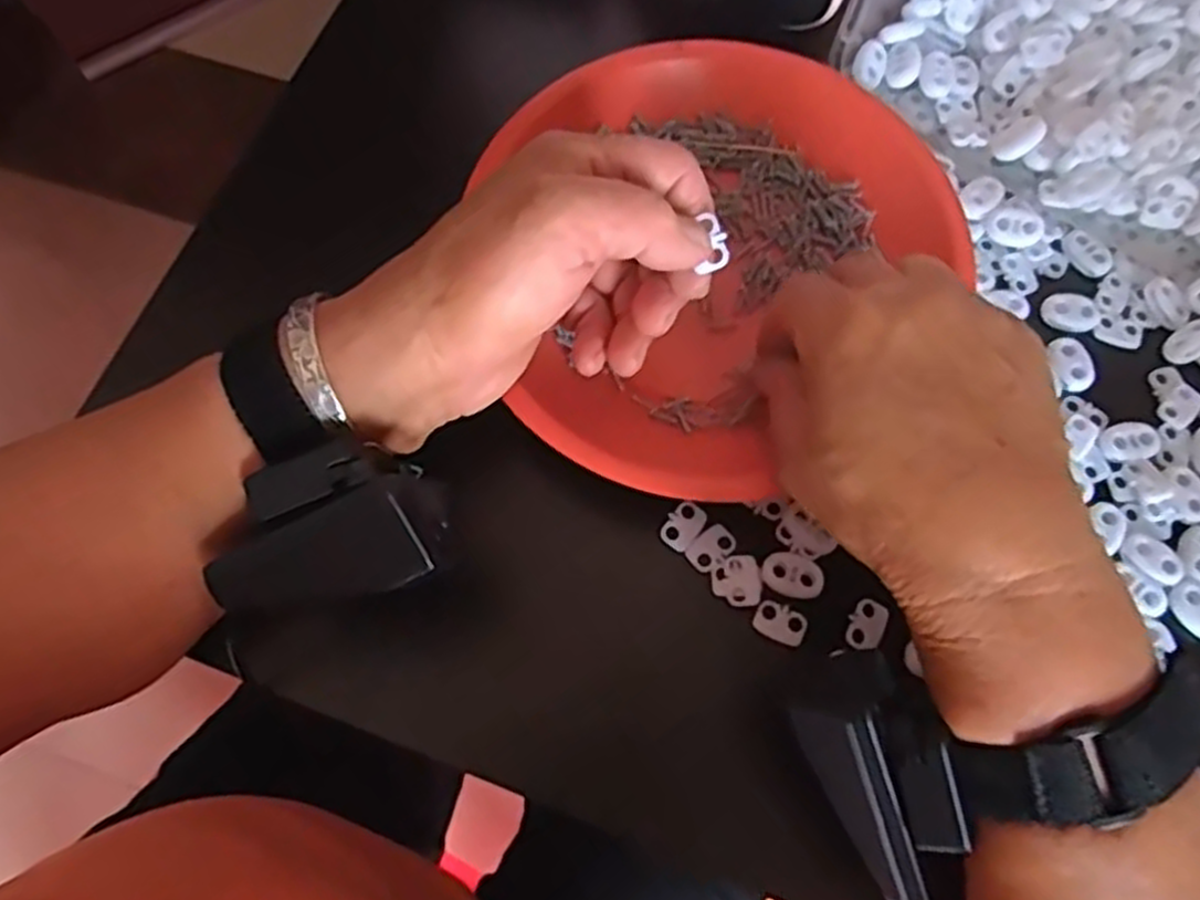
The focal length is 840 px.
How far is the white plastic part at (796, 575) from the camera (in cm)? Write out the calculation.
Endpoints: (761, 575), (823, 575)
Physical size ≈ 2.3 cm
Size in the image = 823 - 761 = 62 px
Depth = focal length * physical size / size in the image = 840 * 2.3 / 62 = 31.2 cm
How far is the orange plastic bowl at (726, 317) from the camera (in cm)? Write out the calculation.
Endpoints: (466, 186), (955, 190)
Physical size ≈ 19.7 cm
Size in the image = sqrt((955 - 466)^2 + (190 - 186)^2) = 489 px
Depth = focal length * physical size / size in the image = 840 * 19.7 / 489 = 33.8 cm
